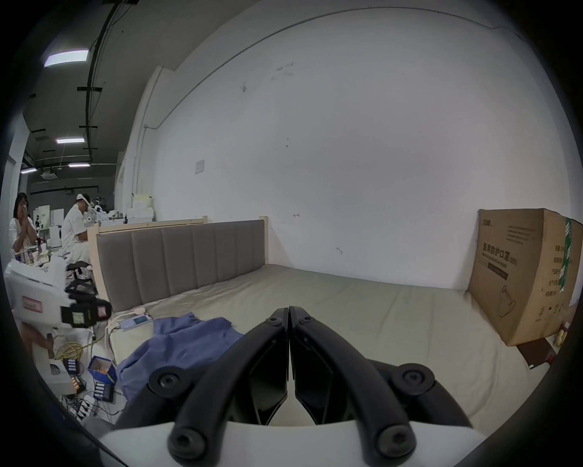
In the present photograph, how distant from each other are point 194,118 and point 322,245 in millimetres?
2627

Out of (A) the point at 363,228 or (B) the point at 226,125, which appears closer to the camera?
(A) the point at 363,228

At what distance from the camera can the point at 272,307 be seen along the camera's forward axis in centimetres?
72.2

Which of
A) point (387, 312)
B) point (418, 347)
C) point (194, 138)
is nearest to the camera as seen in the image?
point (418, 347)

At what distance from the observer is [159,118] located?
2691 mm

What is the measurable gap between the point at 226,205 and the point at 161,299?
1.179 m

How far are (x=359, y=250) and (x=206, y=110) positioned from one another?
253.6 centimetres

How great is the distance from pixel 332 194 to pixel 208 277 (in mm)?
940

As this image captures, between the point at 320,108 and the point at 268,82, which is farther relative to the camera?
the point at 268,82

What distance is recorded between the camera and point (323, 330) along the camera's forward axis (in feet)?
0.247

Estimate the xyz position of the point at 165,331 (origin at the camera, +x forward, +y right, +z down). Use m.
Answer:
(0.421, -0.425, 0.328)

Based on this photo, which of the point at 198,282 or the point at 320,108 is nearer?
the point at 198,282

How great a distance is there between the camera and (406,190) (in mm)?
868

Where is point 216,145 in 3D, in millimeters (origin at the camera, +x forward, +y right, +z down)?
(1695, -868, -1016)

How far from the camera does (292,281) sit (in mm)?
1023

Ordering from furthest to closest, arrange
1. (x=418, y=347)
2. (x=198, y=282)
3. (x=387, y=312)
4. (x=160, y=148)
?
1. (x=160, y=148)
2. (x=198, y=282)
3. (x=387, y=312)
4. (x=418, y=347)

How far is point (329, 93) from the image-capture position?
1.007 m

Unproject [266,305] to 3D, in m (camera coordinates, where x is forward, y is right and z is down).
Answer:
(0.733, -0.115, 0.321)

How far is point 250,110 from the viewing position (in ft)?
4.606

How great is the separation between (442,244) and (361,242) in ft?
1.747

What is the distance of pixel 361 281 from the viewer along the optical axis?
100.9 cm

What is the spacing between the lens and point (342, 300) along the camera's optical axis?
774 millimetres

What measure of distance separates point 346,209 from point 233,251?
30.88 inches
